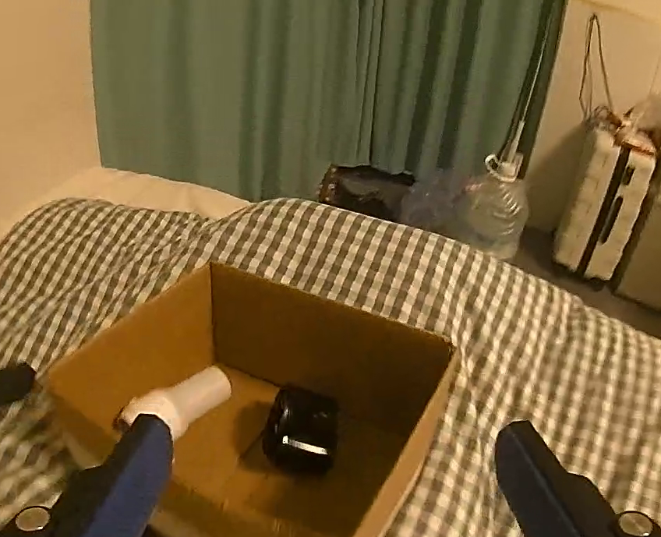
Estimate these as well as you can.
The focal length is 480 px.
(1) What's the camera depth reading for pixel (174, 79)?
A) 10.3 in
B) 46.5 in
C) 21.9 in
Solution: B) 46.5 in
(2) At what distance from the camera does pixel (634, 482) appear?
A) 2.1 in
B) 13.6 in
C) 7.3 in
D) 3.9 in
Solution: B) 13.6 in
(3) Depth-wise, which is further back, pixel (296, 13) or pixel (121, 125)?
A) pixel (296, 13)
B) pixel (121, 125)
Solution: A) pixel (296, 13)
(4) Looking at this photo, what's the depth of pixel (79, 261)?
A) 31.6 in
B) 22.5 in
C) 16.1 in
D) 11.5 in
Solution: B) 22.5 in
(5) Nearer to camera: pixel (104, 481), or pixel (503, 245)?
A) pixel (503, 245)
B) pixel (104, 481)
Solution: B) pixel (104, 481)
